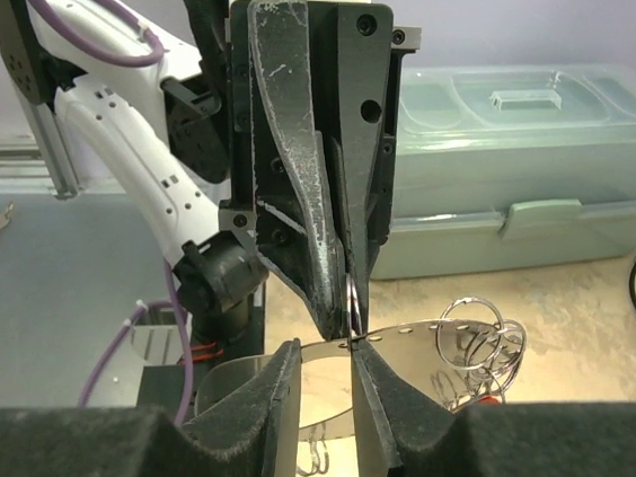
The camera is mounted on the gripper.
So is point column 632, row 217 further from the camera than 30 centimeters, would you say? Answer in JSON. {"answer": true}
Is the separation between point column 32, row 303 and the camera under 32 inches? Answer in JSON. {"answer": true}
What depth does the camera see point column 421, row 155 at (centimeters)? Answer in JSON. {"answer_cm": 52.1}
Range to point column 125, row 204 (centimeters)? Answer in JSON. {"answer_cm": 73.9}
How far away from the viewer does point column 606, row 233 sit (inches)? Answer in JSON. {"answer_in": 25.0}
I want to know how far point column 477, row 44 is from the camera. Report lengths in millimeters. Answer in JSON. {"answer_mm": 663}
